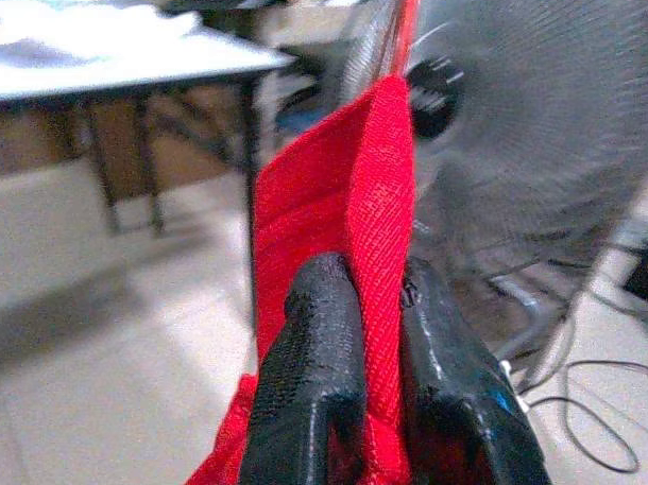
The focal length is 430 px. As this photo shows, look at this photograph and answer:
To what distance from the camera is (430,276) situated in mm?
74

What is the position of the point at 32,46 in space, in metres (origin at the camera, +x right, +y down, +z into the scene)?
(-0.416, -0.281, 0.617)

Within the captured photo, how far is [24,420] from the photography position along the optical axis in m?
0.892

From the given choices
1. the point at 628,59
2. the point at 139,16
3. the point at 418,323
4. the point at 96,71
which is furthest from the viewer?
the point at 139,16

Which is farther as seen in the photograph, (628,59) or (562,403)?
(562,403)

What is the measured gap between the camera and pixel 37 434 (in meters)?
0.877

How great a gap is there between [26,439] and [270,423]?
106.7cm

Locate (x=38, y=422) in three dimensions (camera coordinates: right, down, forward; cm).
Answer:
(-58.3, 36.9, 89.1)

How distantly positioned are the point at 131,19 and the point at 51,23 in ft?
0.543

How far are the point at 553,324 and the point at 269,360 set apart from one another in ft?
2.702

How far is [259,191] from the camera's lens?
0.510 feet

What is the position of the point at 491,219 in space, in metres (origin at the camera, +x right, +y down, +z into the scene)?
(0.214, -0.030, 0.548)

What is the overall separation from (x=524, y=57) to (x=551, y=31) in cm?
3.6

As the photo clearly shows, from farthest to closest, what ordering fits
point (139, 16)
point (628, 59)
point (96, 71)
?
point (139, 16)
point (96, 71)
point (628, 59)

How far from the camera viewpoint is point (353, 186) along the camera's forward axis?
0.268 ft

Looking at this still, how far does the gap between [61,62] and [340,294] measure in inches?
29.69

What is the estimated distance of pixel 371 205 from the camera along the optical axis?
0.078m

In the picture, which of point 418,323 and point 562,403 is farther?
point 562,403

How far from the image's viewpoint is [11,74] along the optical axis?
1.979ft

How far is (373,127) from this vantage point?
91mm

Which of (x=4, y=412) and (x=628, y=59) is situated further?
(x=4, y=412)

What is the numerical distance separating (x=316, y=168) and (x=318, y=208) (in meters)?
0.013

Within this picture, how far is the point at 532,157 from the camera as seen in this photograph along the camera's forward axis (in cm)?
50.2
